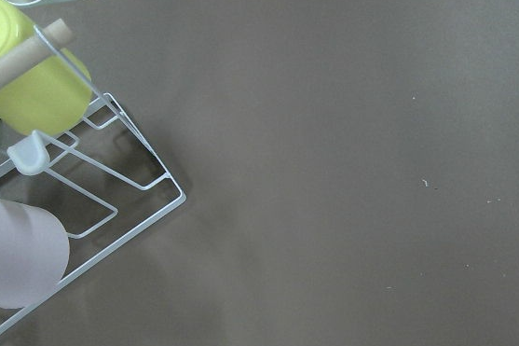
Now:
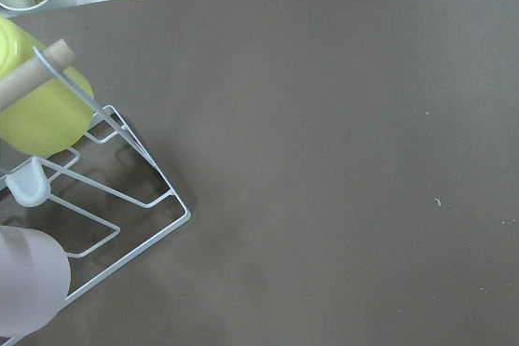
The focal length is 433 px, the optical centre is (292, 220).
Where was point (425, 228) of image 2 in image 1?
[413, 207]
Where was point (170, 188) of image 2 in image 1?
[165, 172]
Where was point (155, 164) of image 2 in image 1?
[151, 149]
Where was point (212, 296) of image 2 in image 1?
[207, 274]
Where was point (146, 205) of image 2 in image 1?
[143, 187]
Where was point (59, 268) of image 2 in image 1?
[59, 242]
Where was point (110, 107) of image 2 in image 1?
[108, 95]
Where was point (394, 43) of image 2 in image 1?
[382, 31]
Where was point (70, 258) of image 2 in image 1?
[70, 238]
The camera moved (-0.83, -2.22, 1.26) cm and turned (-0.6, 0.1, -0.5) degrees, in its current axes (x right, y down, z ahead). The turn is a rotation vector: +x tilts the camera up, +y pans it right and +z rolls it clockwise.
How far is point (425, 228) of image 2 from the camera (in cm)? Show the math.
Same point in image 1: (413, 207)
Lens distortion: small
With the camera's turn undone = (413, 207) rotated by (0.6, -0.1, 0.5) degrees = (412, 204)
Parallax in y = 204 - 228 = -24 px
Pixels from centre = 204 - 220 = -16 px
Depth = (focal length · move down - pixels from centre · move ahead) / parallax = (433 · (-2.22) - (-16) · 1.26) / (-24) = (-961.26 - (-20.16)) / (-24) = -941.1 / (-24) = 39.2 cm
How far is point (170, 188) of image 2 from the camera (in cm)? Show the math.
Same point in image 1: (165, 172)
Lens distortion: small
With the camera's turn undone = (165, 172) rotated by (0.6, -0.1, 0.5) degrees = (164, 166)
Parallax in y = 166 - 188 = -22 px
Pixels from centre = 166 - 220 = -54 px
Depth = (focal length · move down - pixels from centre · move ahead) / parallax = (433 · (-2.22) - (-54) · 1.26) / (-22) = (-961.26 - (-68.04)) / (-22) = -893.22 / (-22) = 40.6 cm
